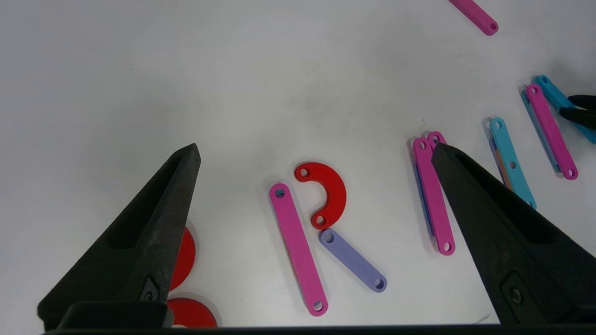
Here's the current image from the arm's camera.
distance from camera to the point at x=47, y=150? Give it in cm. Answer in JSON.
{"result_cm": 26}
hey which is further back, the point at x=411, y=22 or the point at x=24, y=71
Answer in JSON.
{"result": "point at x=411, y=22"}
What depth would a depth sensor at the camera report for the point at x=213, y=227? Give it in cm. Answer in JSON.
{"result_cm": 28}
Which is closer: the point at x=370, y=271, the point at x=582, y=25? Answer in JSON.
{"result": "point at x=370, y=271"}
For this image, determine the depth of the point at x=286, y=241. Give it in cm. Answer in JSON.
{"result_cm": 29}
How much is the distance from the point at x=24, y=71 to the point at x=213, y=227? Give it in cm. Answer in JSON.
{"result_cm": 22}
